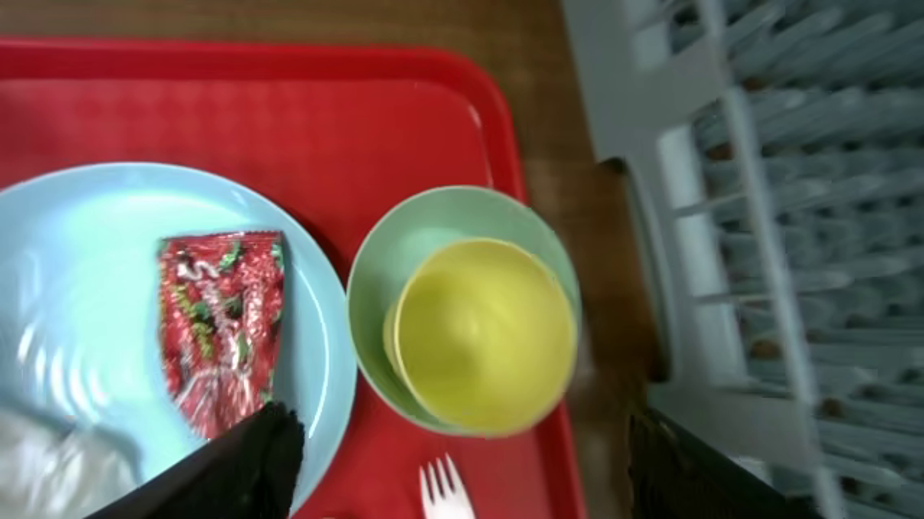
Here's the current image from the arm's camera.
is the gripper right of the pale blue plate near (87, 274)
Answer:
yes
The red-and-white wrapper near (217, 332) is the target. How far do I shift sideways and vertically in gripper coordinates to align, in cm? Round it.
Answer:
Go 12 cm to the left and 5 cm down.
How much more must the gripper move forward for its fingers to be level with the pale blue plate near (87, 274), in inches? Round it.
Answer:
Approximately 5 in.
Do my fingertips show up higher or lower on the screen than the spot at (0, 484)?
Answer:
In the picture, the fingertips appear higher than the spot at (0, 484).
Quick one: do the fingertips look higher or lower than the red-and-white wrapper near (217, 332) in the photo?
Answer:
In the photo, the fingertips appear lower than the red-and-white wrapper near (217, 332).
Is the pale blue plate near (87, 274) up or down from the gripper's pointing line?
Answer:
In the tool frame, the vertical direction toward the pale blue plate near (87, 274) is down.
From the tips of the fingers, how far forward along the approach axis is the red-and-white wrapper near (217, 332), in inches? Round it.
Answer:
The red-and-white wrapper near (217, 332): 4 in.
